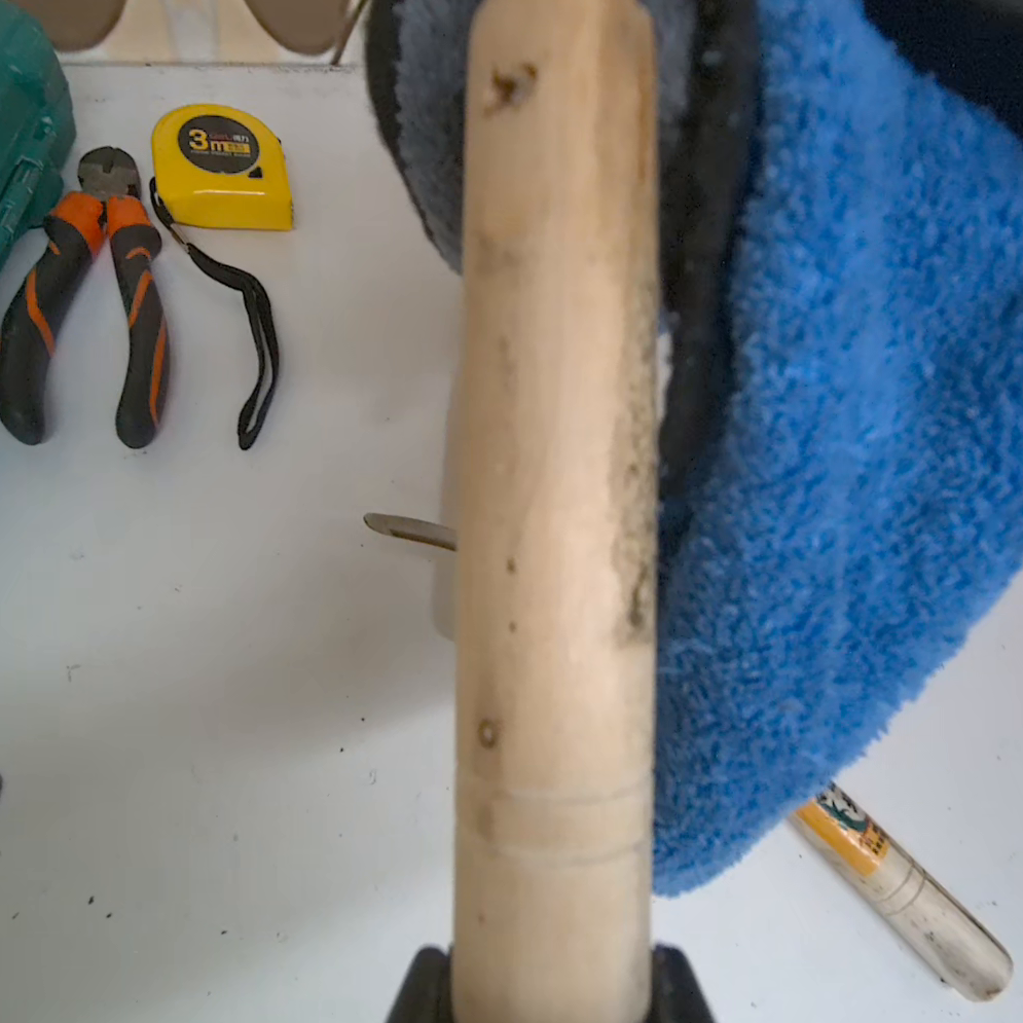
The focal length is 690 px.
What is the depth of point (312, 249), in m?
0.342
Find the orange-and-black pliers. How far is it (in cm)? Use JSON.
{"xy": [104, 213], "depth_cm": 30.1}
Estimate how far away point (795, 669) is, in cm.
9.4
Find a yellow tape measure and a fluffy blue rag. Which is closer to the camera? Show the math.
Yellow tape measure: pixel (220, 161), depth: about 31.7 cm
Fluffy blue rag: pixel (954, 298), depth: about 8.9 cm
Compare the depths: 8.9 < 31.7
Answer: fluffy blue rag
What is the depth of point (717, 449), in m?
0.087
